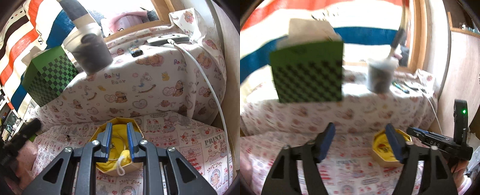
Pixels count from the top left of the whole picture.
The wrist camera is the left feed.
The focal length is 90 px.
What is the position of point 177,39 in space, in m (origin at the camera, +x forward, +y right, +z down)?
(0.123, 0.116, -0.123)

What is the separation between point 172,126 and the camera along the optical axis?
176 mm

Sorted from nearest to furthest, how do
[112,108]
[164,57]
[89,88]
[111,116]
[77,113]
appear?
[164,57], [89,88], [112,108], [111,116], [77,113]

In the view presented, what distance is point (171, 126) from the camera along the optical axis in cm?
17.7

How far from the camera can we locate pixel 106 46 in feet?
0.593

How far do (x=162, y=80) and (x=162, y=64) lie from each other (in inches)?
1.26

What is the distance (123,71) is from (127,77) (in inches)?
0.53

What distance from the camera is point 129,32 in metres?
0.224

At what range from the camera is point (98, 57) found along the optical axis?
6.89 inches

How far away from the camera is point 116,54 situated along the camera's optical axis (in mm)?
233

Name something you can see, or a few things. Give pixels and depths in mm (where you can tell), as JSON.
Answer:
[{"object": "raised cushion", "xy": [150, 90], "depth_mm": 174}, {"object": "small dark earring", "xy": [67, 137], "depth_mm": 284}, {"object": "small ring", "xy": [86, 128]}, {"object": "white cable", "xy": [210, 84]}, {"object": "thin gold bangle", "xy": [118, 137]}, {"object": "gold octagonal jewelry box", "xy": [135, 166], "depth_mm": 119}]

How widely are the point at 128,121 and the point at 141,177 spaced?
0.121m

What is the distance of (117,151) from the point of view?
17.0 cm

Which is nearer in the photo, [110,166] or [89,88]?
[110,166]

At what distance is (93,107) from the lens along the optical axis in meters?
0.243

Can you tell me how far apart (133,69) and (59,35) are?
23.9cm

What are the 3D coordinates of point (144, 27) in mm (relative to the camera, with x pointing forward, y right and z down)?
(205, 77, -225)

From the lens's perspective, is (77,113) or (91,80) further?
(77,113)
